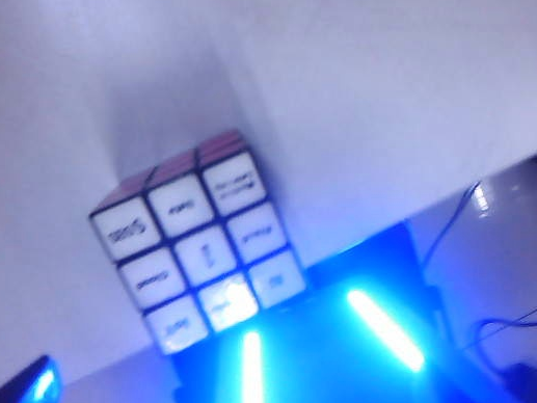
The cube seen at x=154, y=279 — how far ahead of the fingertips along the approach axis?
60 millimeters.
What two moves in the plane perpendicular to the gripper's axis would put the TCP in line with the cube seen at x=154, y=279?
Left 35 millimeters; down 31 millimeters.
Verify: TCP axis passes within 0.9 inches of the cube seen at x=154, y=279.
No.
